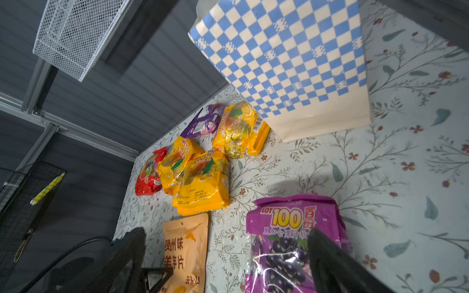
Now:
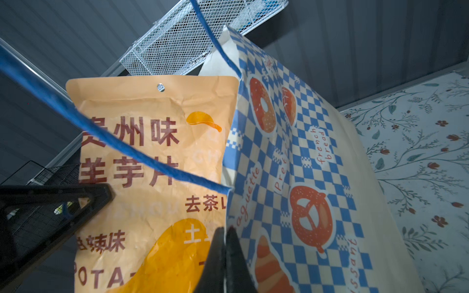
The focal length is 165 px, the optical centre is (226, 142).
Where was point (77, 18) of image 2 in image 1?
out of view
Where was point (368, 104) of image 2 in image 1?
hidden
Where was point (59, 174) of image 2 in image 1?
[32, 173]
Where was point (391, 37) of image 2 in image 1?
out of view
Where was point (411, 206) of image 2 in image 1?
hidden
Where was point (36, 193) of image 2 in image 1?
moved
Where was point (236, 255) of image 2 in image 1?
on the gripper
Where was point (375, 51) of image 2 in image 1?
out of view
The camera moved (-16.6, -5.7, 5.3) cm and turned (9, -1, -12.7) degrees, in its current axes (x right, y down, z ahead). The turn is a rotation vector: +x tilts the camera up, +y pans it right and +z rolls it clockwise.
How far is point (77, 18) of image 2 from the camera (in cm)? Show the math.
Same point in image 1: out of view, so can't triangulate
Depth by eye ≈ 46.9 cm
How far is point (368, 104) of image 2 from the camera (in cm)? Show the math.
Same point in image 1: hidden, so can't triangulate
Depth by eye ≈ 47.8 cm
